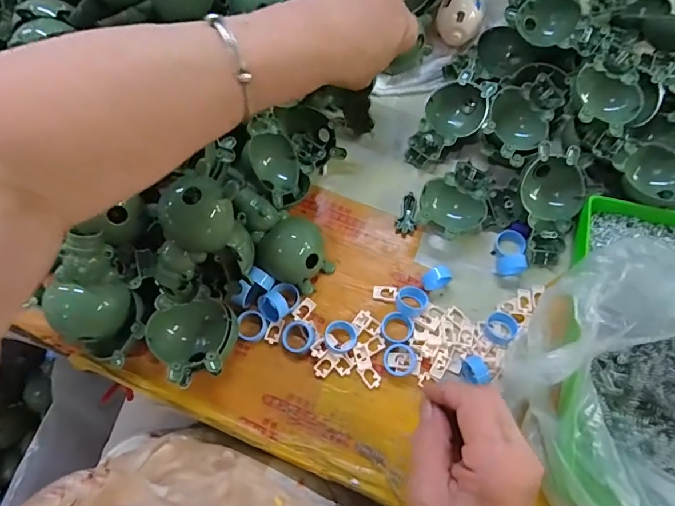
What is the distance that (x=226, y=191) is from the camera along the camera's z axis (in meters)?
0.333

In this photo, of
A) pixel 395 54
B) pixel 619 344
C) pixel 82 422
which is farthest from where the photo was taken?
pixel 82 422

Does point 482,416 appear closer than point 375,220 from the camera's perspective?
Yes

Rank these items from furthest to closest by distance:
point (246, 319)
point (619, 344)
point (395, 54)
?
point (246, 319), point (395, 54), point (619, 344)

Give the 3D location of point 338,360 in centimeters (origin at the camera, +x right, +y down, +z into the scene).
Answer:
(0.1, 9.0, 37.0)

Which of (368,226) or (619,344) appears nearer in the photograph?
(619,344)

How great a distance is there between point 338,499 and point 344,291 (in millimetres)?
170

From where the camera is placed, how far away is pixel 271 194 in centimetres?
39.0

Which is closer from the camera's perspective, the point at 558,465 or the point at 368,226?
the point at 558,465

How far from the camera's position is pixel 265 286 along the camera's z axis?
0.386 meters

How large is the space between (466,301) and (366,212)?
12.7 cm

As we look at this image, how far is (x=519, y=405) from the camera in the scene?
0.337 m

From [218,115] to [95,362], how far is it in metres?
0.233

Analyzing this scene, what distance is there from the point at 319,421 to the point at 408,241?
0.177m

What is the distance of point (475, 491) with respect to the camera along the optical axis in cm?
23.8

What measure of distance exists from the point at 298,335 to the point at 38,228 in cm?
21.9

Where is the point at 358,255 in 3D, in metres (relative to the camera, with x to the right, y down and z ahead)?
(0.019, 0.002, 0.408)

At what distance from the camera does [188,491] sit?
1.014 ft

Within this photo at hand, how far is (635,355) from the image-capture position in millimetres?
329

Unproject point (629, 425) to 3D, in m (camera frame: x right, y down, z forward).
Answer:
(0.218, 0.129, 0.317)

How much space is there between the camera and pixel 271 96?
0.286m

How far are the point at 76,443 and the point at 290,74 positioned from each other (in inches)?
20.51

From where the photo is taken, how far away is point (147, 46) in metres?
0.244
